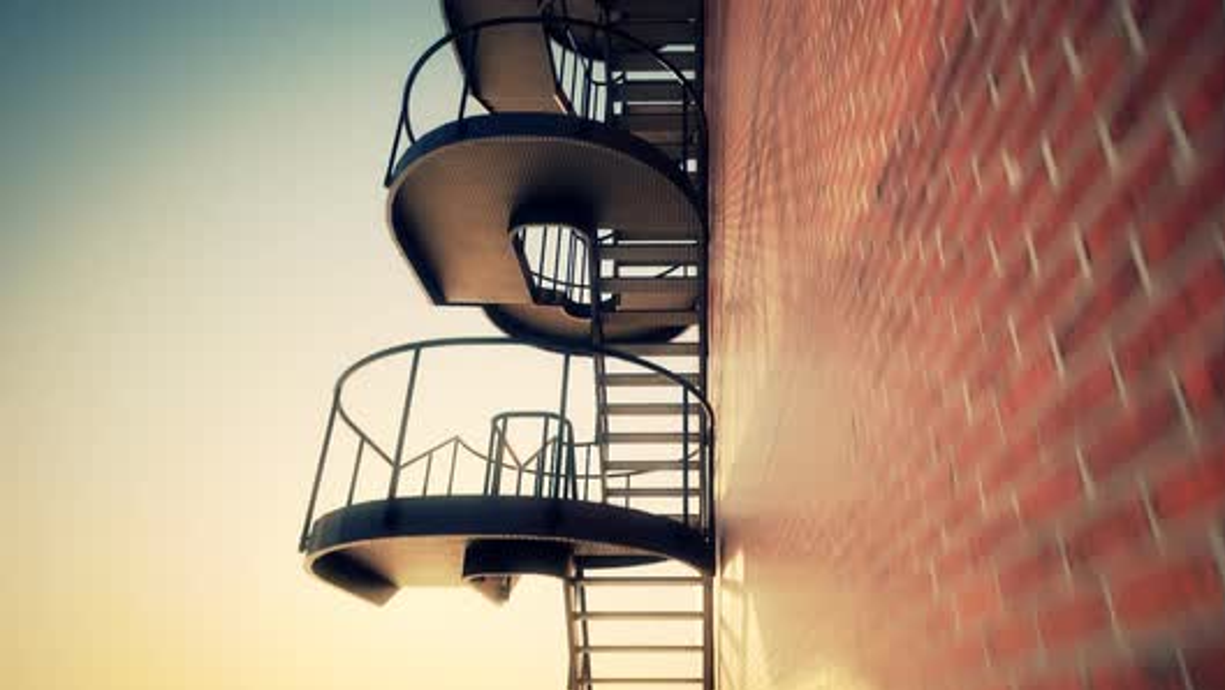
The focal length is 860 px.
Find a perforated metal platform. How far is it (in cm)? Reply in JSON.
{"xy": [468, 519], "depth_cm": 460.0}
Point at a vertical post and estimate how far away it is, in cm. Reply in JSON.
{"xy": [318, 471], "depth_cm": 493.8}
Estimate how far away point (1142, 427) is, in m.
1.621
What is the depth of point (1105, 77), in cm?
168.5
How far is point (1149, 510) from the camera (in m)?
1.609
